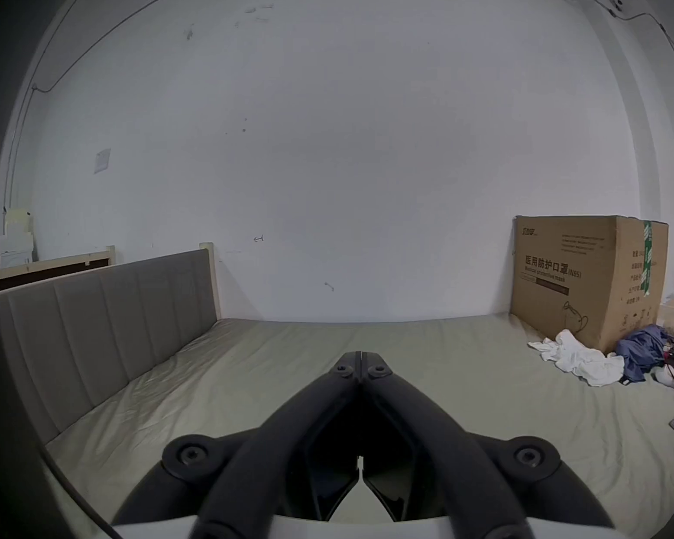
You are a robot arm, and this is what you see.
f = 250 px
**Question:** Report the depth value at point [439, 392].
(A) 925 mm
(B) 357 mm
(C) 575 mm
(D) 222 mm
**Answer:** (C) 575 mm

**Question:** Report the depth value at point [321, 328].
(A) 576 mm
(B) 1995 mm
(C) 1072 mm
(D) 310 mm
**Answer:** (C) 1072 mm

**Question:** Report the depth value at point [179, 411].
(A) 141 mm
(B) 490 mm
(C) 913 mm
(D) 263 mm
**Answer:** (B) 490 mm

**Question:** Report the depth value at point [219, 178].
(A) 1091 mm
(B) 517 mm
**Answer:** (A) 1091 mm

